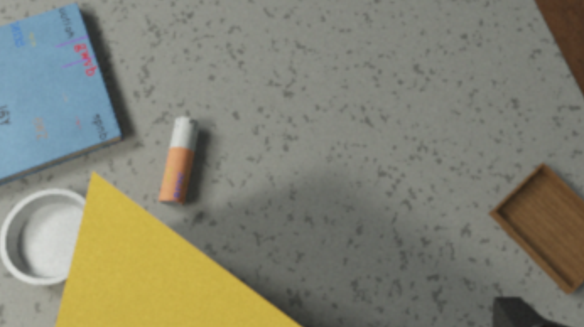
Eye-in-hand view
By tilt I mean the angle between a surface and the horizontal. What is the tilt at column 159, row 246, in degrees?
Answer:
57 deg
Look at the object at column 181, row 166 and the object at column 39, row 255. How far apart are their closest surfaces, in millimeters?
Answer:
44 mm
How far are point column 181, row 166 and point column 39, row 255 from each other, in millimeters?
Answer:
117 mm
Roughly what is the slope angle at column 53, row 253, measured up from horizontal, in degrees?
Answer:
0 deg
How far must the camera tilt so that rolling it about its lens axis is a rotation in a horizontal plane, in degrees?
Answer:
18 deg
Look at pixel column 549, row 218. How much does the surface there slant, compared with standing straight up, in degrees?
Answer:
90 deg
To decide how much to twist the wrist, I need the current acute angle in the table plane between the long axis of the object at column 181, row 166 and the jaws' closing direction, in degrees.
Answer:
83 deg
